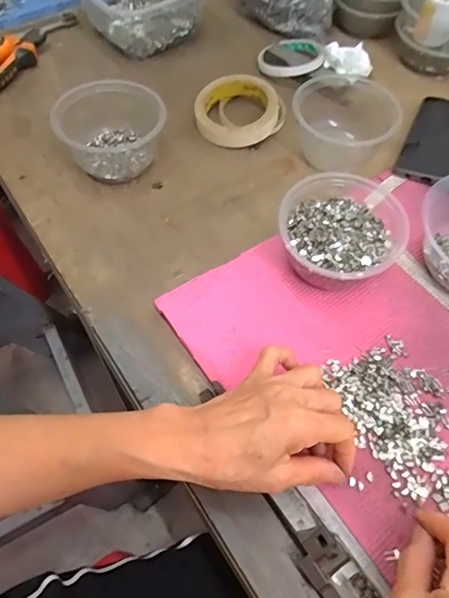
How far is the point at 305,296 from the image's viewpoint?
44.0 centimetres

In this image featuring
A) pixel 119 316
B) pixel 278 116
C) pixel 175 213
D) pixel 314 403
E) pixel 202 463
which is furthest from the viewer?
pixel 278 116

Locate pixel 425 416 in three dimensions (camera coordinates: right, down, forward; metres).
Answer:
(0.163, 0.095, 0.381)

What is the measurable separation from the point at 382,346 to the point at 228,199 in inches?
8.79

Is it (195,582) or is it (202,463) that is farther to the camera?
(195,582)

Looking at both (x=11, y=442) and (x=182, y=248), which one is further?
(x=182, y=248)

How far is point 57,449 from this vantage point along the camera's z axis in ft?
1.025

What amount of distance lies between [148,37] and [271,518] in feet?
1.966

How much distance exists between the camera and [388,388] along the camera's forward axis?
388 mm

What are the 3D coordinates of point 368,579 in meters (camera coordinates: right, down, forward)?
(0.097, 0.188, 0.315)

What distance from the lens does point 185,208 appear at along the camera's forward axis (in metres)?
0.504

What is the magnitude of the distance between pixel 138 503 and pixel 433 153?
33.98 inches

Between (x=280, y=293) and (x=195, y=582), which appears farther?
(x=195, y=582)

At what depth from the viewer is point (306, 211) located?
438 mm

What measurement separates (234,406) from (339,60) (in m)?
0.496

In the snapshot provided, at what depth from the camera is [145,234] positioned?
0.486 m

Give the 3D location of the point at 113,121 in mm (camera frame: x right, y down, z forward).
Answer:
(-126, -202, 532)

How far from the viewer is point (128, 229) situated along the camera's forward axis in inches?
19.22

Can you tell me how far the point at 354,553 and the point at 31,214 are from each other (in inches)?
16.78

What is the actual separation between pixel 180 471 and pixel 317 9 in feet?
2.068

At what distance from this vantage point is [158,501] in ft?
3.261

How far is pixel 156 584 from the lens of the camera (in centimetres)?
52.9

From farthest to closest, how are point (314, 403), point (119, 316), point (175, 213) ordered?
point (175, 213), point (119, 316), point (314, 403)
